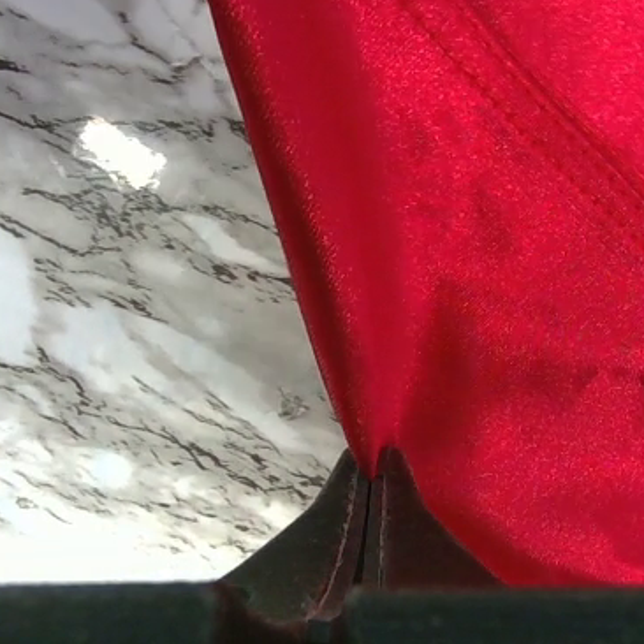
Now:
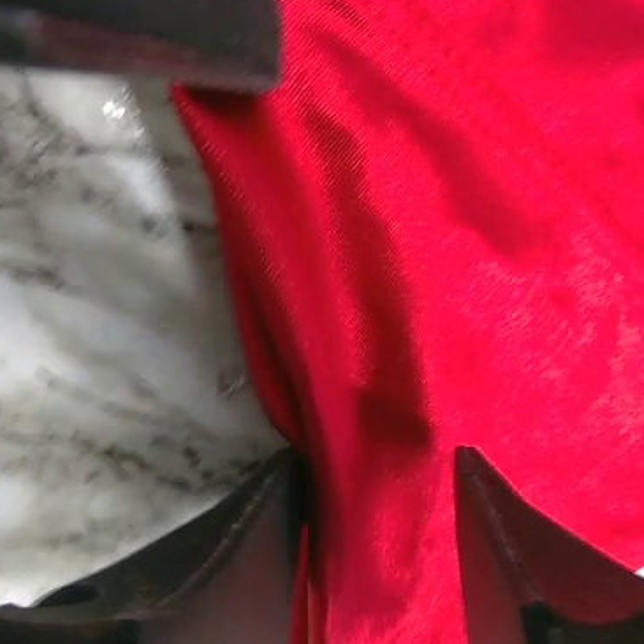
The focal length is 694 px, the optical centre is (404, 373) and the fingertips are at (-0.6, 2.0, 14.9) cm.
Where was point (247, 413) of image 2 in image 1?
[307, 435]
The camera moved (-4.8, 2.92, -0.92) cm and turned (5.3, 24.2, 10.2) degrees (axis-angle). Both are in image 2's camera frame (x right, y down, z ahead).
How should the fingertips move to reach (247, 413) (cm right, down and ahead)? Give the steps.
In image 1: (307, 435)
Lens distortion: small
Corrected for the turn = (307, 435) rotated by (-5.3, -24.2, -10.2) degrees = (-12, 566)
Parallax in x = -12 - 247 = -259 px
Pixels from centre = -12 - 404 = -416 px
Depth = (focal length * move right - pixels from centre * move ahead) / parallax = (694 * (-4.8) - (-416) * (-0.92)) / (-259) = (-3331.2 - 382.72) / (-259) = -3713.92 / (-259) = 14.3 cm
Right of the camera = (x - centre x) * depth / focal length = (247 - 404) * 14.3 / 694 = -3.2 cm
Down from the camera = (y - centre y) * depth / focal length = (413 - 373) * 14.3 / 694 = 0.8 cm
From the fingertips = (right, down, depth) - fingertips = (-3.2, 0.8, 14.3) - (-0.6, 2.0, 14.9) = (-2.6, -1.2, -0.6) cm
Between the fingers? maybe
